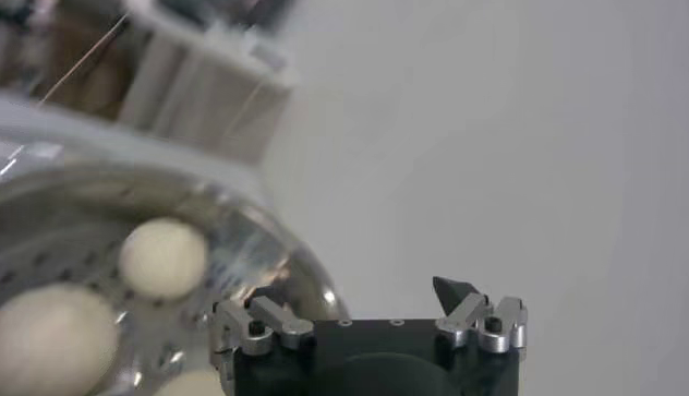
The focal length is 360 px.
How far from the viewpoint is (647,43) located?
15.88 inches

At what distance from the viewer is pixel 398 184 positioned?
23.49 inches

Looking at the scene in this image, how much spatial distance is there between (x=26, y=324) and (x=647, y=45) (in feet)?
2.04

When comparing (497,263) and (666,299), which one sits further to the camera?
(497,263)

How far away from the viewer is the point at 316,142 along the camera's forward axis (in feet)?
2.51

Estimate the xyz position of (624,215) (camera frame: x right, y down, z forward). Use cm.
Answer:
(29.4, 1.8, 37.2)

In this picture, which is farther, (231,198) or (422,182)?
(422,182)

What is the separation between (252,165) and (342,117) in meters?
0.30

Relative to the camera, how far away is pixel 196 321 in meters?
0.34

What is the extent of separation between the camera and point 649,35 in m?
0.40

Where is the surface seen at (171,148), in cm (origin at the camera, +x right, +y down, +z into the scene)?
(-37.2, -10.5, 77.4)

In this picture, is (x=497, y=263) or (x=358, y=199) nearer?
(x=497, y=263)

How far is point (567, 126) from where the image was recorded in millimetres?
439

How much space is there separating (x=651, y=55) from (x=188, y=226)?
1.766 feet

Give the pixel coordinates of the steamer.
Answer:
(60, 205)

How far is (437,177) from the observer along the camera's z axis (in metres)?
0.55

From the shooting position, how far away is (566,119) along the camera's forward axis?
44.2cm

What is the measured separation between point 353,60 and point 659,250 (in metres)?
0.60
